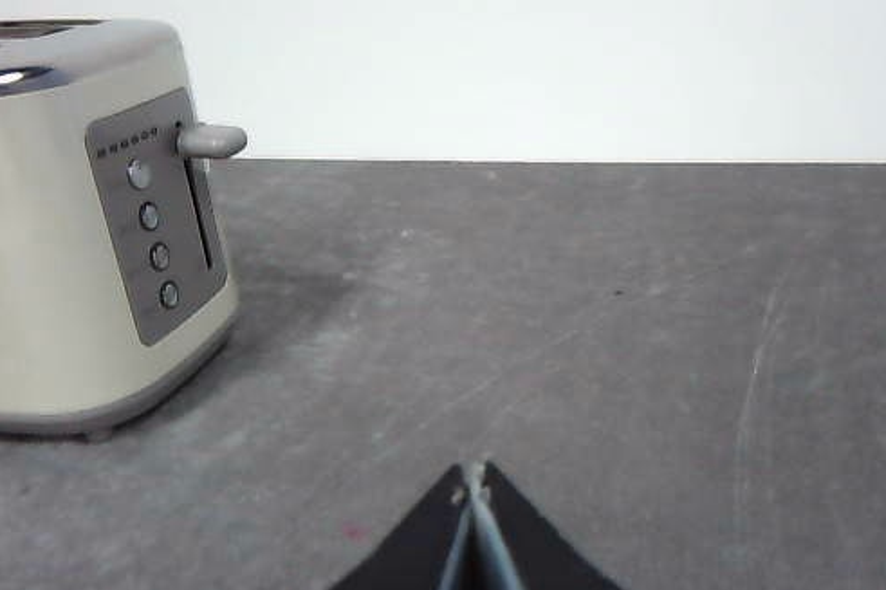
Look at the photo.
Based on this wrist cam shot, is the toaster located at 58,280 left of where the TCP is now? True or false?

true

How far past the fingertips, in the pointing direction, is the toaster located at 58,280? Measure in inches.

The toaster located at 58,280 is 9.2 inches ahead.

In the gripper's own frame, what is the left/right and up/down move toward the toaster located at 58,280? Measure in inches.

You'd move 7.1 inches left and 1.5 inches down.

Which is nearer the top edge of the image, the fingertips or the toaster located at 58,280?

The toaster located at 58,280 is nearer the top of the image than the fingertips.

